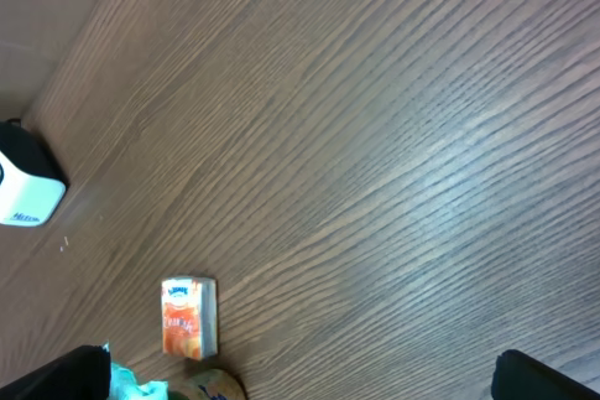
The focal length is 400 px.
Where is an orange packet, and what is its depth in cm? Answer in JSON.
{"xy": [187, 291], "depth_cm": 38.2}
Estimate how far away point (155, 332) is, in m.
0.45
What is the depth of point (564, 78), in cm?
25.3
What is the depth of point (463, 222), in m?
0.28
